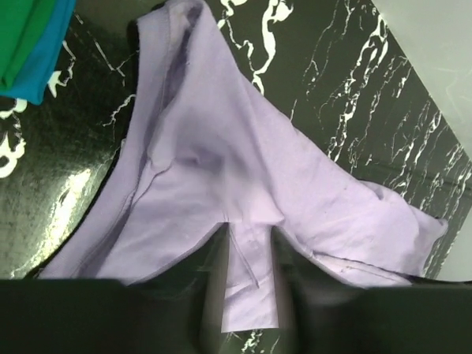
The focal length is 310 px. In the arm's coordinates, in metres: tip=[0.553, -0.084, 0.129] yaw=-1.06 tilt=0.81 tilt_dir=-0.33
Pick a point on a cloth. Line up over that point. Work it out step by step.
Cloth: at (211, 157)
Going straight down, the gripper lands at: (162, 177)
Gap right in the picture ≈ 0.040 m
Gap up in the picture ≈ 0.010 m
Picture right, in the arm's axes = (cos(yaw), sin(yaw)) = (cos(-1.06), sin(-1.06)) = (0.489, -0.872)
Picture up, in the arm's axes = (-sin(yaw), cos(yaw)) = (0.872, 0.489)
Move = gap right × picture right + gap up × picture up = 0.040 × (0.489, -0.872) + 0.010 × (0.872, 0.489) = (0.028, -0.030) m
New position = tip + move = (0.553, -0.084) + (0.028, -0.030) = (0.581, -0.114) m
Distance to move = √(0.028² + (-0.030)²) = 0.041 m
Already lined up (within 0.02 m)? 0.041 ≥ 0.02, so no
